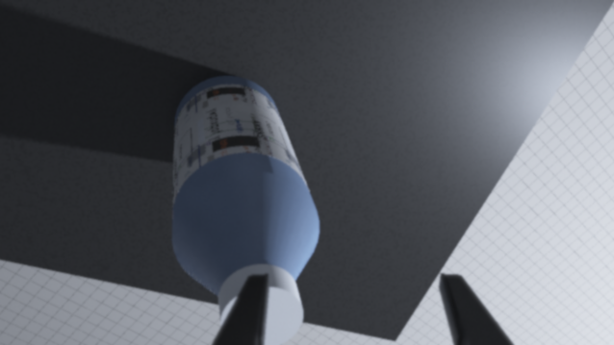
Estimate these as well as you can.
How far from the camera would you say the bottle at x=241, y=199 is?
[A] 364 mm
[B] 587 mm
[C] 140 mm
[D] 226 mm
D
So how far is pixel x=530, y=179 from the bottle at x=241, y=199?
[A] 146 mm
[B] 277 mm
B
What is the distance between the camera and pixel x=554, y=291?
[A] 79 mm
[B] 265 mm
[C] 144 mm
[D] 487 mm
D
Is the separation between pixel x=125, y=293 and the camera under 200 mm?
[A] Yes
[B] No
B
